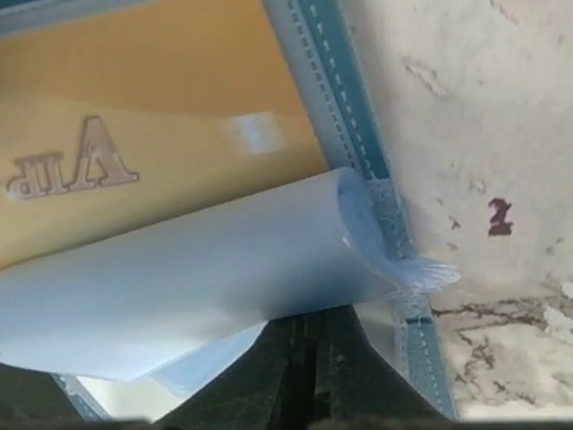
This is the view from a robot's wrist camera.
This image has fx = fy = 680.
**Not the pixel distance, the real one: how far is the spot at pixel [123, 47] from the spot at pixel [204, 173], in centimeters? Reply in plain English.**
Between the spot at pixel [123, 47] and the spot at pixel [204, 173], the distance is 2.7 cm.

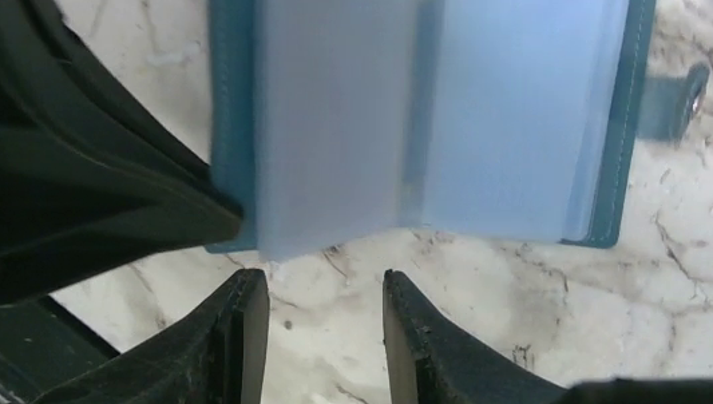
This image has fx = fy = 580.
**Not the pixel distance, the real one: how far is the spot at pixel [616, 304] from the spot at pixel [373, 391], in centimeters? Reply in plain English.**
Between the spot at pixel [616, 304] and the spot at pixel [373, 391], the distance is 10.6 cm.

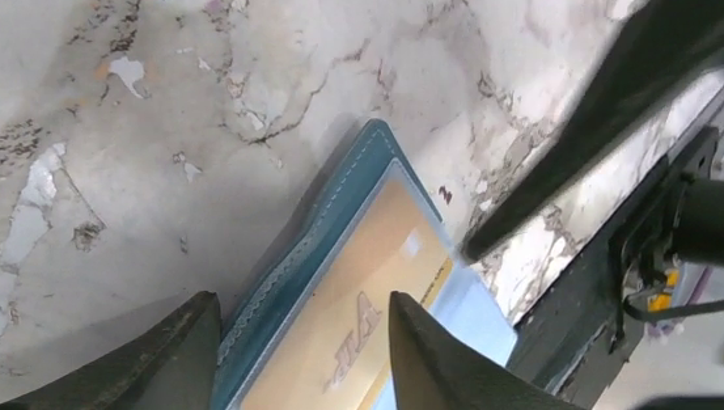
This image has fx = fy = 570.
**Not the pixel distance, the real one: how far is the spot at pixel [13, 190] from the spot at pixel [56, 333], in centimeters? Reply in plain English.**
Between the spot at pixel [13, 190] and the spot at pixel [56, 333], the distance is 3.3 cm.

